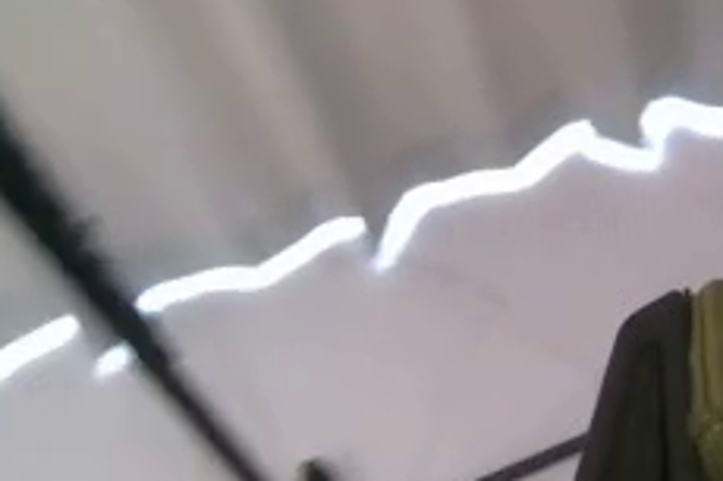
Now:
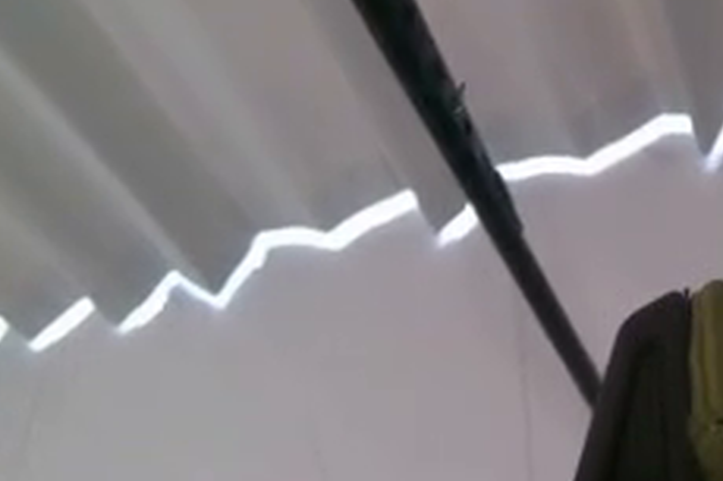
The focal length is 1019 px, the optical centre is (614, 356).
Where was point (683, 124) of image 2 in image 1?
[356, 227]
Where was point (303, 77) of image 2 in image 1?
out of view
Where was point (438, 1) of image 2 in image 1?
[73, 123]
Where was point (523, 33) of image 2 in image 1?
[171, 149]
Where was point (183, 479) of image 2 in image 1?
out of view
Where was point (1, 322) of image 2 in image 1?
out of view
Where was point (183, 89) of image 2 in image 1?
out of view
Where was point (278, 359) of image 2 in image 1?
out of view
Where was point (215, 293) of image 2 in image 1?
out of view
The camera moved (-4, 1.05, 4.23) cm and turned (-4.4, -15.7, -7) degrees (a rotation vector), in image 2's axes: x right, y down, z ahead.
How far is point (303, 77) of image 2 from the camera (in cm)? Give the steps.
In image 1: out of view, so can't triangulate
Depth ≈ 139.2 cm
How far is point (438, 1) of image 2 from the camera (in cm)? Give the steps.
In image 1: (73, 123)
Lens distortion: too large to triangulate
Depth ≈ 135.3 cm
